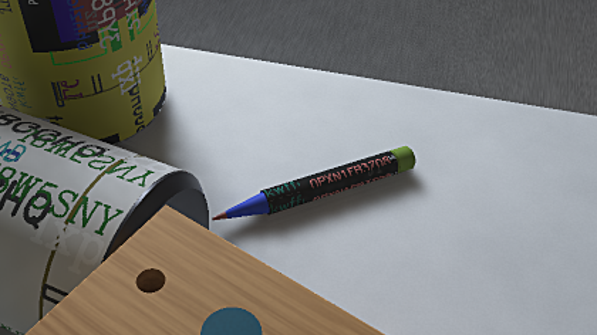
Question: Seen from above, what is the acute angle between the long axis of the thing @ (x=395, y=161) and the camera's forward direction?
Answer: 63°

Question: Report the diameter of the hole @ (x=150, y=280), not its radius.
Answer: 0.7 cm

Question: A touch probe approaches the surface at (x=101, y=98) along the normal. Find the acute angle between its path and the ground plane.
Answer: 0°

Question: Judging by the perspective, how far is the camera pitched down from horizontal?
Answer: 46°

